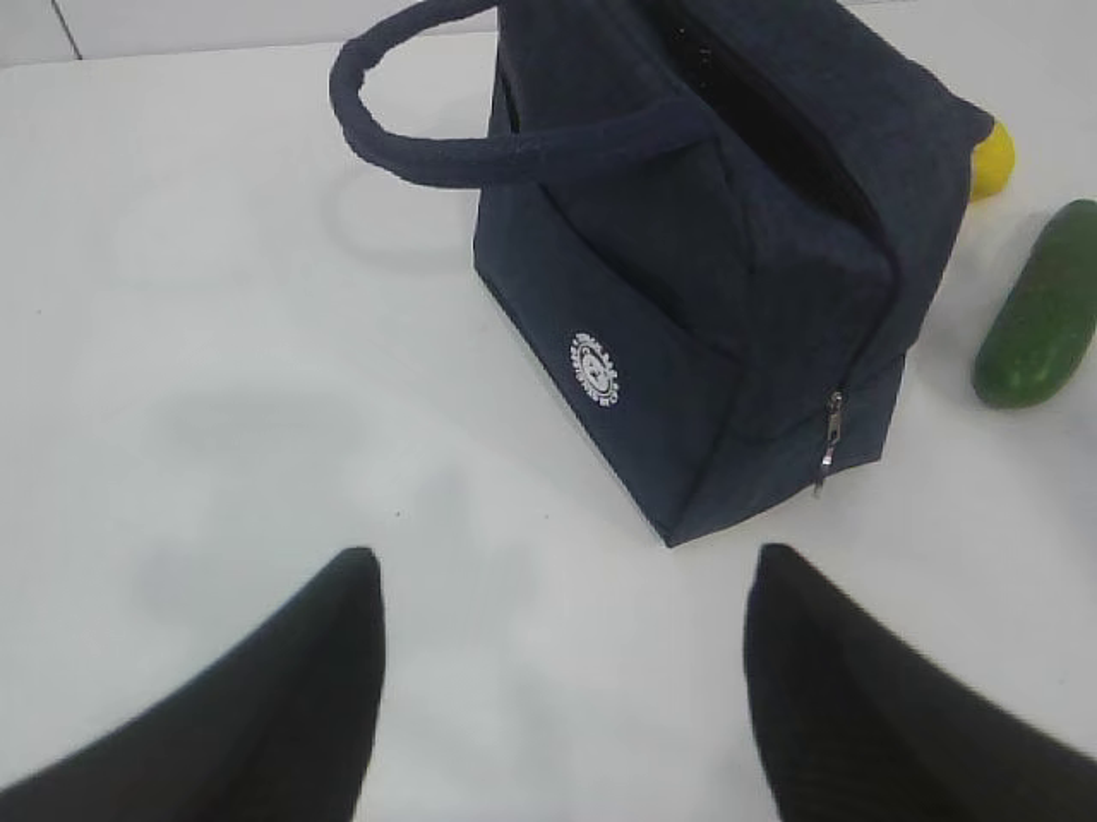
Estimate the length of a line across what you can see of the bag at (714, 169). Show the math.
Physical size ≈ 17.7 cm
Opposite edges: (518, 326), (880, 38)
Size in the image = √((880 − 518)² + (326 − 38)²) = 463 px
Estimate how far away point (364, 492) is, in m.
0.344
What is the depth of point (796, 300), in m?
0.233
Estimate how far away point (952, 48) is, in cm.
56.7
